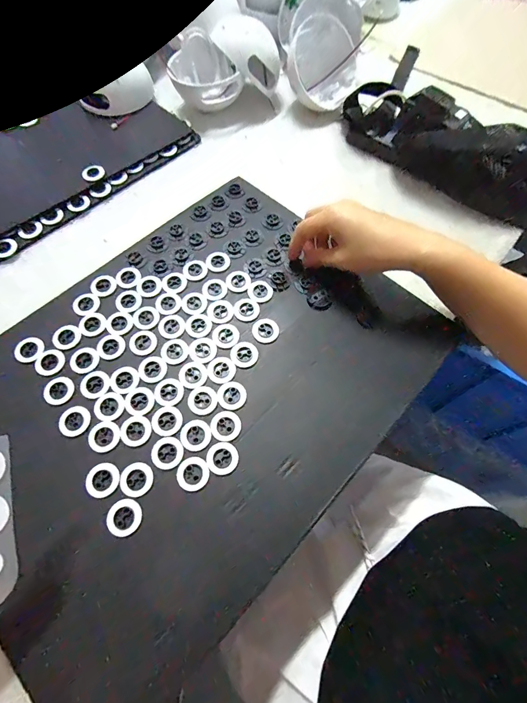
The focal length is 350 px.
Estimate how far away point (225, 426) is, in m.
0.332
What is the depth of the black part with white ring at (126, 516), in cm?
30.1
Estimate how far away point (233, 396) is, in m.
0.344
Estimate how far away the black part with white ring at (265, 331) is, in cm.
37.7
